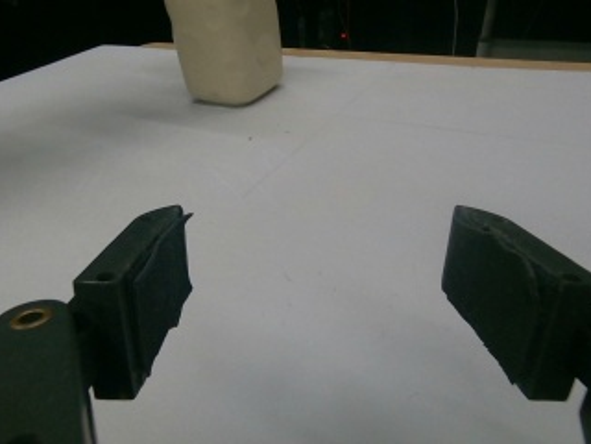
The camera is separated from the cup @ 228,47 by 33.7 cm.
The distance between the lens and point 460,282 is 9.7 cm.
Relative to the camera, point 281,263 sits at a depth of 20.2 cm.
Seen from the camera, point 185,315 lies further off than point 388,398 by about 3.7 cm.
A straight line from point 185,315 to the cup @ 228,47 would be 24.6 cm long.
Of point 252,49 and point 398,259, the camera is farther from point 252,49.
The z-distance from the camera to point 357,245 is 20.8 cm.
